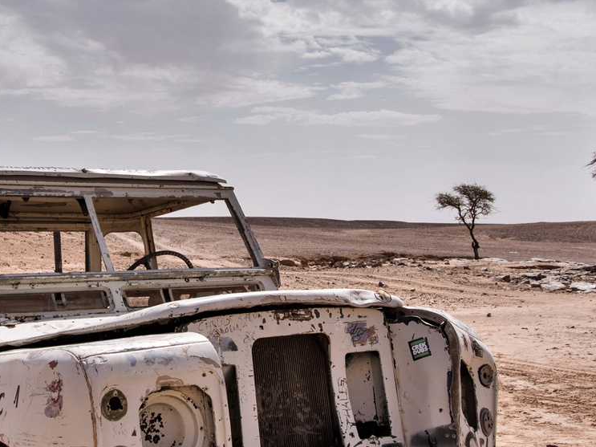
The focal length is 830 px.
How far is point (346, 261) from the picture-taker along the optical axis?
102 feet

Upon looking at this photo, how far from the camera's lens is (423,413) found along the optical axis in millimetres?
3695

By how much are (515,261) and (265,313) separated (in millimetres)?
31346

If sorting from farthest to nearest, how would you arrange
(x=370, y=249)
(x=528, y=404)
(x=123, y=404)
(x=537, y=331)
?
(x=370, y=249) → (x=537, y=331) → (x=528, y=404) → (x=123, y=404)

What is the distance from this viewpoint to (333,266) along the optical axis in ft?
93.2

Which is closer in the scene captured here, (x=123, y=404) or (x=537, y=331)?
(x=123, y=404)

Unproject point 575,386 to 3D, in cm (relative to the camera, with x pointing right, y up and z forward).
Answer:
(293, -175, 928)

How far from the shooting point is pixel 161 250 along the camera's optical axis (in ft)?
17.0

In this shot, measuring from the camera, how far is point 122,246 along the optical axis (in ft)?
15.7

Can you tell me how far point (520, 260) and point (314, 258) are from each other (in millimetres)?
8770

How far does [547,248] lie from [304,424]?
1879 inches

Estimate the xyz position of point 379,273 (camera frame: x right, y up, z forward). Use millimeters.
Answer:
(2338, -1496, 25095)

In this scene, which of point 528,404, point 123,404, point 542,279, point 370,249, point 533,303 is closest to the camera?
point 123,404

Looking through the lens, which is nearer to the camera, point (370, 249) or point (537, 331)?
point (537, 331)

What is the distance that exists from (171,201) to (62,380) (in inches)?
103

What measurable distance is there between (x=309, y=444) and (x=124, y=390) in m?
1.06

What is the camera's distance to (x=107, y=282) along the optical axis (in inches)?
160

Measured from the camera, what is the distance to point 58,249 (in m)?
5.32

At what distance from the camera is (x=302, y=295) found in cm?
329

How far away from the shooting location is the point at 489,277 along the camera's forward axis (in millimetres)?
25301

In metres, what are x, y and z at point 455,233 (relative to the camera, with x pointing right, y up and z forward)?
(11.31, -0.80, 63.20)

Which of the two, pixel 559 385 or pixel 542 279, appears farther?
pixel 542 279

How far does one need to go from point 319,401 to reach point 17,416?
129cm
